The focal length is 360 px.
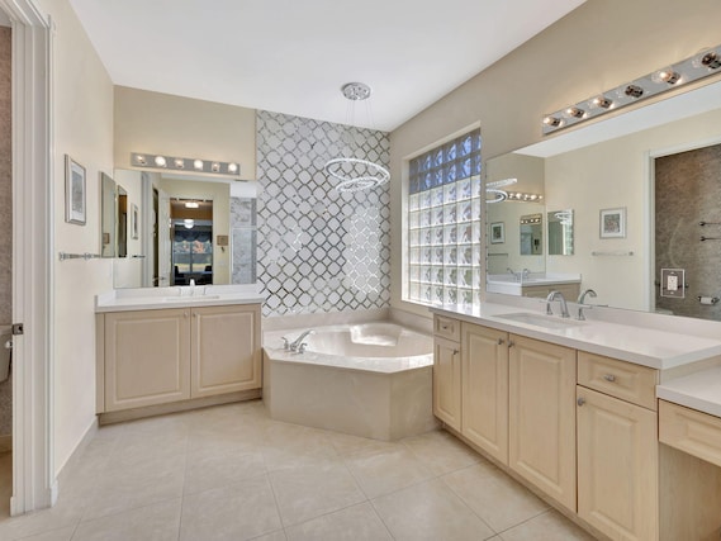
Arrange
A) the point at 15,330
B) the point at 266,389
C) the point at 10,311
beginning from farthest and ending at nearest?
the point at 266,389
the point at 10,311
the point at 15,330

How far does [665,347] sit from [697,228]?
0.64 m

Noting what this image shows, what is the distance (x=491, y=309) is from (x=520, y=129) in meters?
1.31

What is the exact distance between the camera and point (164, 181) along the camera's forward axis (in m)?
3.38

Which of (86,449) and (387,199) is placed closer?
(86,449)

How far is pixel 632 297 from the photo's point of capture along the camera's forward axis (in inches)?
75.1

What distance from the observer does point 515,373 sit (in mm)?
1936

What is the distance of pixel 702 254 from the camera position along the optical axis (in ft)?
5.35

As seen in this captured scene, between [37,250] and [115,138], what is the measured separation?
71.4 inches

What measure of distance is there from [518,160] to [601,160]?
1.90 feet

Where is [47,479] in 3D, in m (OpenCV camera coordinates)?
(-1.61, 1.07, 1.85)

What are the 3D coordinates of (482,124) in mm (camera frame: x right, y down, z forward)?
(989, -1182, 2880)

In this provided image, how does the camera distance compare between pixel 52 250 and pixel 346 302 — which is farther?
pixel 346 302

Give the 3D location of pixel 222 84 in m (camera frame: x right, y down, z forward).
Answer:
(-1.20, -1.62, 3.11)

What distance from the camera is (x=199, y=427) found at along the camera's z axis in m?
2.73

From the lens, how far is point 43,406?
5.98ft

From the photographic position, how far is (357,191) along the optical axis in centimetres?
405

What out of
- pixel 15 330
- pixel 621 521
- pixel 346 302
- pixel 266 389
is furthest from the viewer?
pixel 346 302

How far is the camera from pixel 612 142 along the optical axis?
6.55ft

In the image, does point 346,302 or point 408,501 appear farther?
point 346,302

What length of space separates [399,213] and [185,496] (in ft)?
10.4

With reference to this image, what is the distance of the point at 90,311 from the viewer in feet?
8.48

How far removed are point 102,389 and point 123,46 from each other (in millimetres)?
2518
